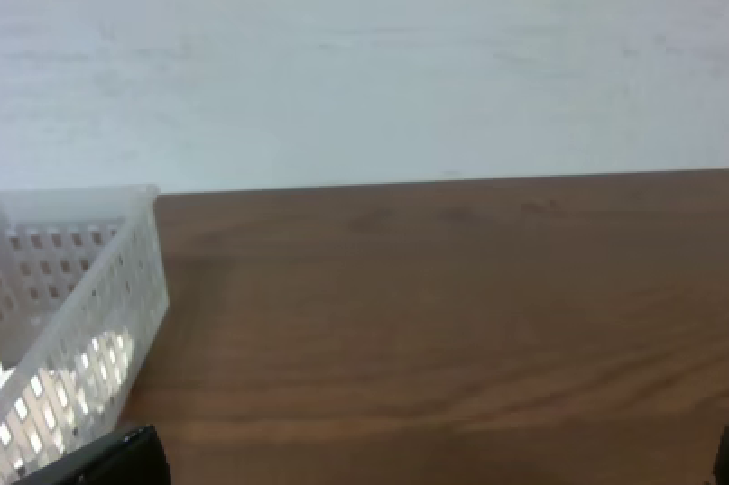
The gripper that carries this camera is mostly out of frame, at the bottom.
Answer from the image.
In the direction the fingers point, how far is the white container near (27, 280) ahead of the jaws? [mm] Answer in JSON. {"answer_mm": 296}
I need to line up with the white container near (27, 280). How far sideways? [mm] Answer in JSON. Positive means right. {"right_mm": -288}
